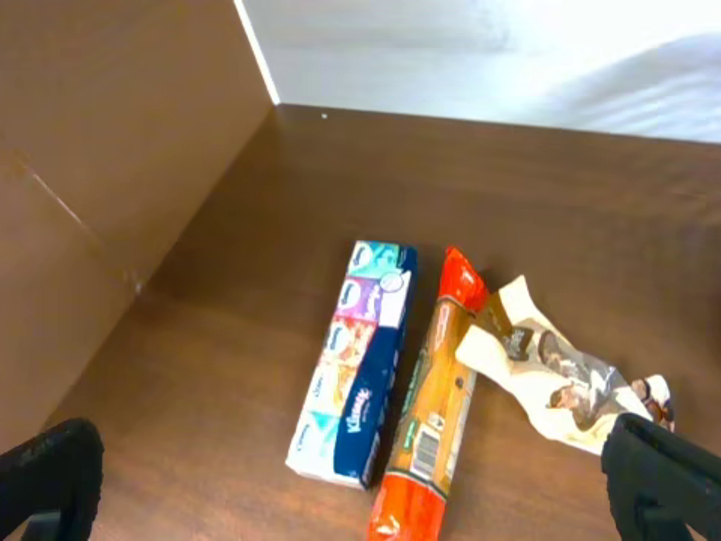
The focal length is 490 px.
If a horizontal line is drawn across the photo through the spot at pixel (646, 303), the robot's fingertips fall below it.
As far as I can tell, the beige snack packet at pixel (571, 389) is 45.4 centimeters from the camera.
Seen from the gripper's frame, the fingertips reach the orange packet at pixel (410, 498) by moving 3.4 centimeters to the right, 27.8 centimeters down and 21.1 centimeters forward.
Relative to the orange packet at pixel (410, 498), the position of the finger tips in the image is higher.
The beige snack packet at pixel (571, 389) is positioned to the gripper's right.
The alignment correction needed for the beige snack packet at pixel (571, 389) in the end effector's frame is 18.8 centimeters to the right and 22.8 centimeters down.
